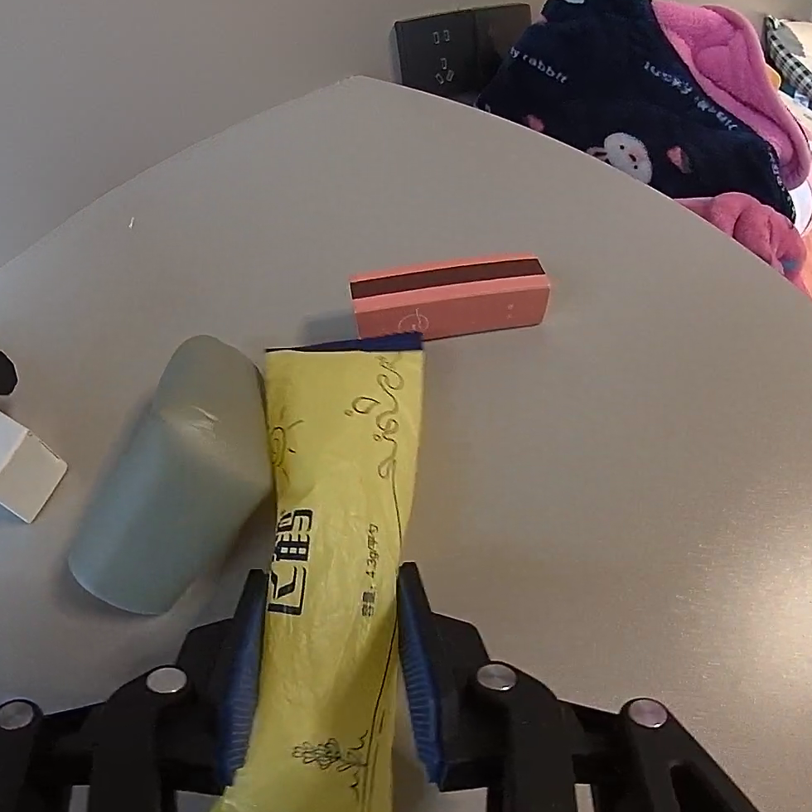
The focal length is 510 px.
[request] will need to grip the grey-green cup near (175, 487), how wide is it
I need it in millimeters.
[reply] 35 millimeters
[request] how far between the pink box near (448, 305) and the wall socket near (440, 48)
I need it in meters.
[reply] 0.340 meters
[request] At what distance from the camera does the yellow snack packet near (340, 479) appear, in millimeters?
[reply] 121 millimeters
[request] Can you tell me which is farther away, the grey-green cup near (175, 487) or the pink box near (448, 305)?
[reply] the pink box
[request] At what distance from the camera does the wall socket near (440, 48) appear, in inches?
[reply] 12.4 inches
